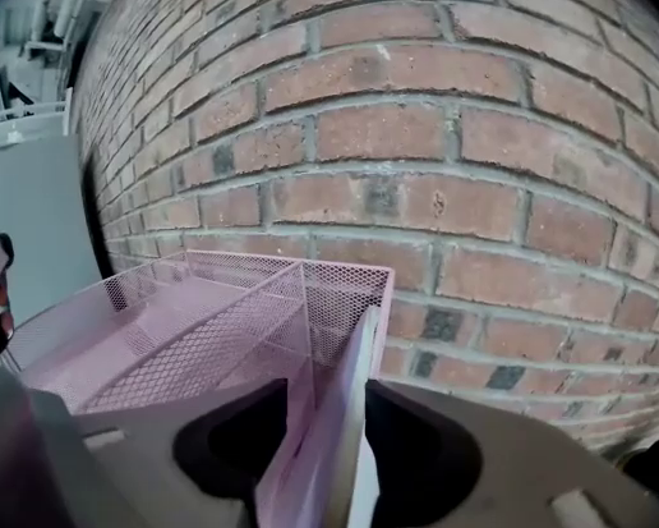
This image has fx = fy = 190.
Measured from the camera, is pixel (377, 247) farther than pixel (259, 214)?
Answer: no
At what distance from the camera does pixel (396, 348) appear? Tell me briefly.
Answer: Pixel (396, 348) is at a depth of 0.201 m.
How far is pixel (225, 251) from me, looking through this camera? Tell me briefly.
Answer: In camera coordinates, pixel (225, 251) has a depth of 0.252 m.
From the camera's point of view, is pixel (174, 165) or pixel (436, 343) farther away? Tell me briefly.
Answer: Seen from the camera, of pixel (436, 343) and pixel (174, 165) the further one is pixel (174, 165).
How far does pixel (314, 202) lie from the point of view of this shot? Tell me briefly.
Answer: From the viewpoint of this photo, pixel (314, 202) is 0.185 m away.
